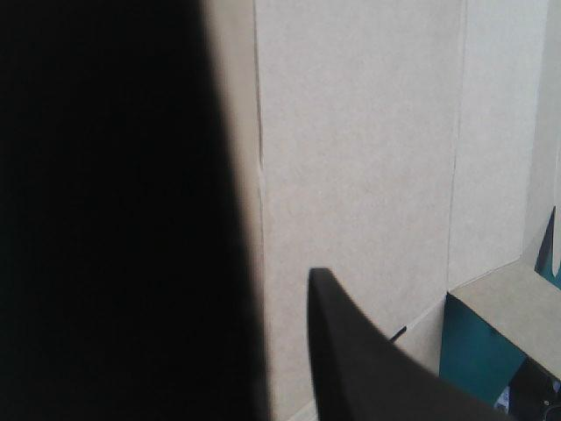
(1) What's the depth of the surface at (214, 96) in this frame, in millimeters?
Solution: The depth of the surface at (214, 96) is 137 millimeters.
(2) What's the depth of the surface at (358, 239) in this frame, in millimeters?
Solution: The depth of the surface at (358, 239) is 208 millimeters.
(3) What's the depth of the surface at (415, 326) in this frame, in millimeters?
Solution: The depth of the surface at (415, 326) is 270 millimeters.
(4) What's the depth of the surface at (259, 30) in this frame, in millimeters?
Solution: The depth of the surface at (259, 30) is 147 millimeters.
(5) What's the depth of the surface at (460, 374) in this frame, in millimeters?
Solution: The depth of the surface at (460, 374) is 343 millimeters.
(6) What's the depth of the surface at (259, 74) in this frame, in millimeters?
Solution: The depth of the surface at (259, 74) is 149 millimeters.
